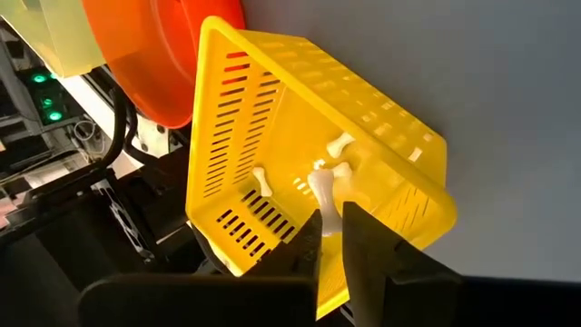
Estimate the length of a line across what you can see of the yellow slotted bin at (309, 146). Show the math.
Actual span ≈ 12.3 cm
Edges: (192, 143), (447, 166)
Apparent span = √((447 − 192)² + (166 − 143)²) = 256 px
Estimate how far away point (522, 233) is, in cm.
12.9
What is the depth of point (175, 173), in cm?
22.1
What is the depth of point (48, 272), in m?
0.14
